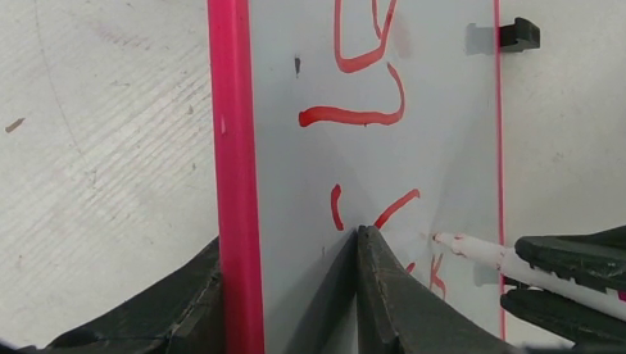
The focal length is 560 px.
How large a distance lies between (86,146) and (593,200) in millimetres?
331

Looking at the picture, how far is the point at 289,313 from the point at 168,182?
0.777 ft

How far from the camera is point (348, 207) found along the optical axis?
142mm

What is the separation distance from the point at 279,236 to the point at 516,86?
29.8 centimetres

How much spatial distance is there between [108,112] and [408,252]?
220mm

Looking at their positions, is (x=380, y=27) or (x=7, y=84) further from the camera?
(x=7, y=84)

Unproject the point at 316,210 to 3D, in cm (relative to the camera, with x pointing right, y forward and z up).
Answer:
(0.1, 12.6, -0.8)

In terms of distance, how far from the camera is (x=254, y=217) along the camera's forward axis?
4.04 inches

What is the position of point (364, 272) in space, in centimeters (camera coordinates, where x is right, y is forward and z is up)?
(1.0, 10.8, -1.9)

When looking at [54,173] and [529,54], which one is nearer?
[54,173]

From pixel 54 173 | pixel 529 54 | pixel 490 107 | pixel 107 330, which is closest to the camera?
pixel 107 330

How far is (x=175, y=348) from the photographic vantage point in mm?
70

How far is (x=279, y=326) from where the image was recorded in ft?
0.367

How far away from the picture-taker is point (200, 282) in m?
0.099

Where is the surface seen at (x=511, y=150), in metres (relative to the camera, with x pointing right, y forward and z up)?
(0.131, 0.365, 0.017)

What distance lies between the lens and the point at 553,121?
368 millimetres

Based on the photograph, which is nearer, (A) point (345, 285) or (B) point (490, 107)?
(A) point (345, 285)

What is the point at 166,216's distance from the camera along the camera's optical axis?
338 millimetres

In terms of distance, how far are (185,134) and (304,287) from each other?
0.766 ft

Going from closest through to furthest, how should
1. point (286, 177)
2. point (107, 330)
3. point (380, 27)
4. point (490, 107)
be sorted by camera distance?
point (107, 330), point (286, 177), point (380, 27), point (490, 107)

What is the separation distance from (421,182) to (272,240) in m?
0.099

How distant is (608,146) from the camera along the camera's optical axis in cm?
37.5

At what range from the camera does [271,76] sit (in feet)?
0.354
